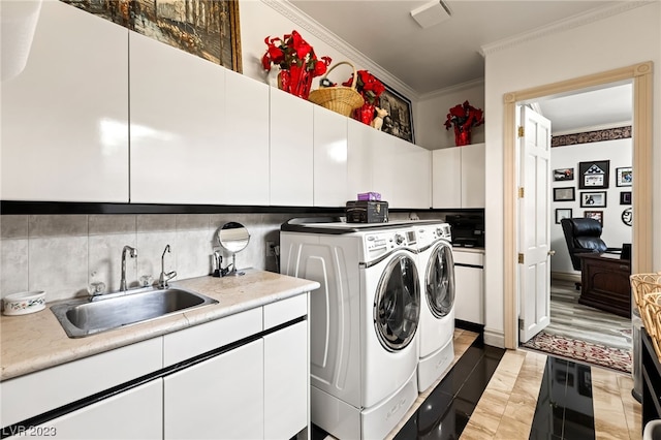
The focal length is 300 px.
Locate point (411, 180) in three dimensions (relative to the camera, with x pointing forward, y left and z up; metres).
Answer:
(3.18, -0.87, 0.42)

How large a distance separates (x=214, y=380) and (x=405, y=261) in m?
1.26

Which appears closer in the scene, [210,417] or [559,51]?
[210,417]

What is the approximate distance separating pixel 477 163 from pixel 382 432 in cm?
268

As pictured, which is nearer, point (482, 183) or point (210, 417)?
point (210, 417)

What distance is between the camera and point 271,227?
2.23 metres

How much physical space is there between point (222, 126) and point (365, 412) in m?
1.70

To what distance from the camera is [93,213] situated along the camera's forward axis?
116 centimetres

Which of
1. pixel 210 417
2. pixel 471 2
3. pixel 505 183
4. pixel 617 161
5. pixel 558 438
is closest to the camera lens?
pixel 210 417

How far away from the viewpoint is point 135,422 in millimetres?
985

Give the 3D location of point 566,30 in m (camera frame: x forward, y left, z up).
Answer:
(2.51, -1.99, 1.60)

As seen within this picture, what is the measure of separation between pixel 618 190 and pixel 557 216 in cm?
95

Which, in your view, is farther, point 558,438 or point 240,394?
point 558,438

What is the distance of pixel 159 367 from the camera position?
1.04m

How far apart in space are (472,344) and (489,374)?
0.54m

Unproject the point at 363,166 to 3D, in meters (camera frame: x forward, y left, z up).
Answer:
(2.50, -0.27, 0.45)

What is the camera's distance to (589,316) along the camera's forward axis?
3.65 m

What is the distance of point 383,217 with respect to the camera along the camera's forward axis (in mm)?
2275

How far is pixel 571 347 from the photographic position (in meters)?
2.77

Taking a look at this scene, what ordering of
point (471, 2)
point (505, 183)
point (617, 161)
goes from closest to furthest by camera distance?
point (471, 2)
point (505, 183)
point (617, 161)

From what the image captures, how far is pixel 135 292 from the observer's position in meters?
1.47

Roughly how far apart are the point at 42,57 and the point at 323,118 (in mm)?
1454

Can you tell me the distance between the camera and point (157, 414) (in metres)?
1.04
